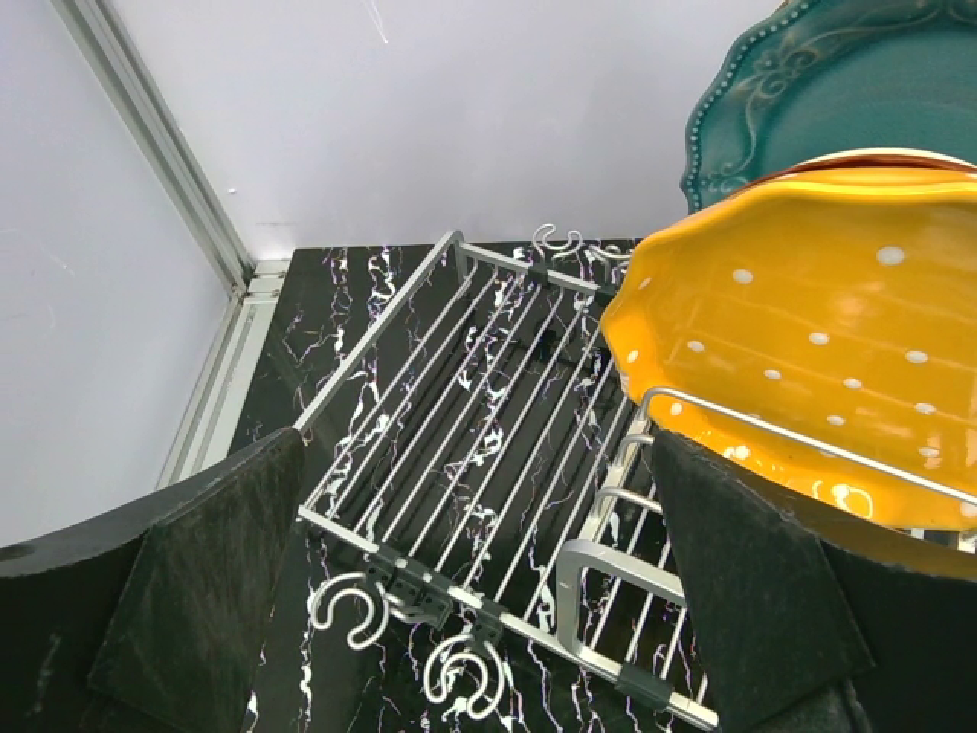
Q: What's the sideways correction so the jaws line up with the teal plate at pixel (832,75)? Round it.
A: Right by 16 cm.
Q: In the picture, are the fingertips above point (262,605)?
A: Yes.
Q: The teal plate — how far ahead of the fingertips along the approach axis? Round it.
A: 19 cm.
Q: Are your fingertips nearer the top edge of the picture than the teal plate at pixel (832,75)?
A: No.
